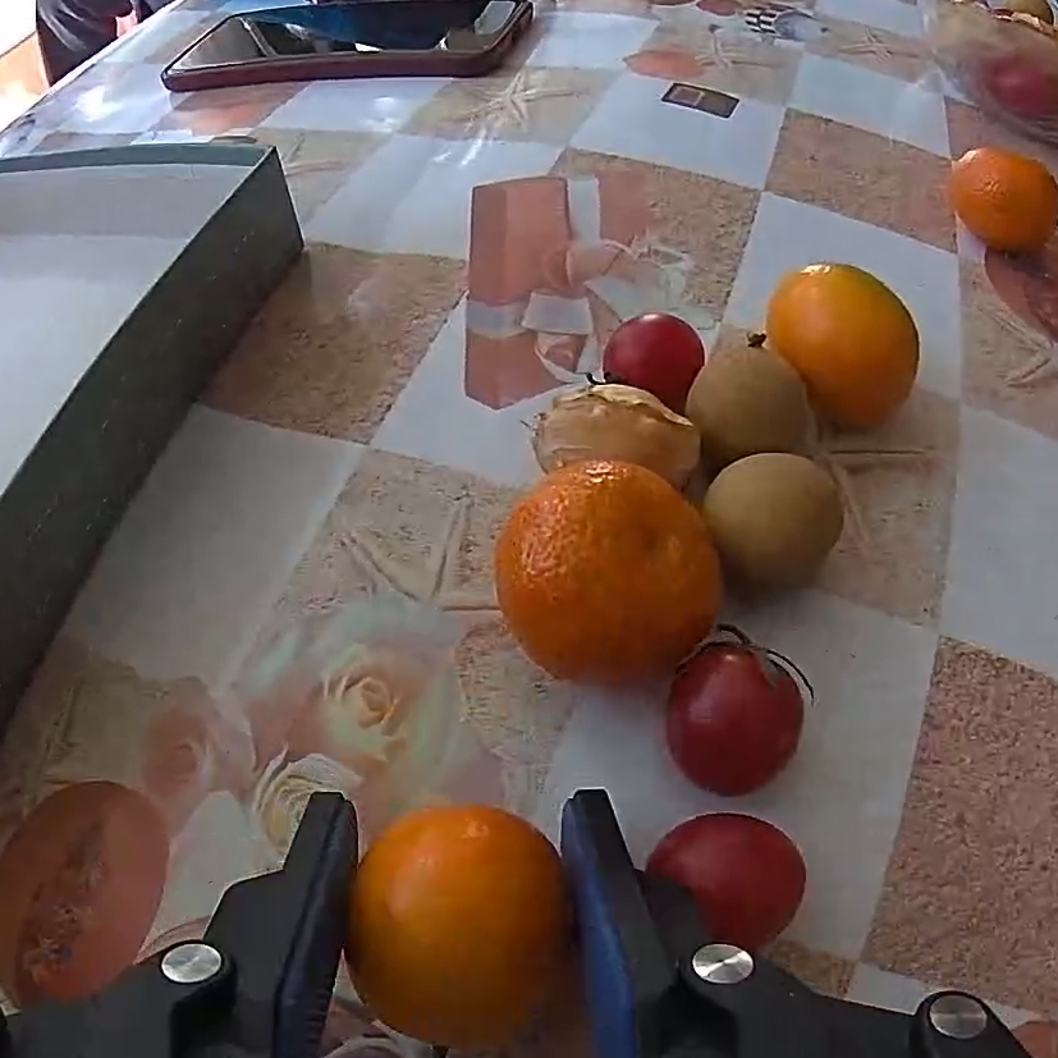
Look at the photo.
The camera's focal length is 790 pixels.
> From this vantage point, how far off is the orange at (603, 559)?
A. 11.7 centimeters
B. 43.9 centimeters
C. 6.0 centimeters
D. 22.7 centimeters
A
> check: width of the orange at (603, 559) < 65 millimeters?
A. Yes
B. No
A
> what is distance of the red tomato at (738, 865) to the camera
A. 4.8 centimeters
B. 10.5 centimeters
B
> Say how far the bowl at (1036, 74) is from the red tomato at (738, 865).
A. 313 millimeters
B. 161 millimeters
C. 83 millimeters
A
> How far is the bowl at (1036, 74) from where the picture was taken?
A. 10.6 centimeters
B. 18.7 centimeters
B
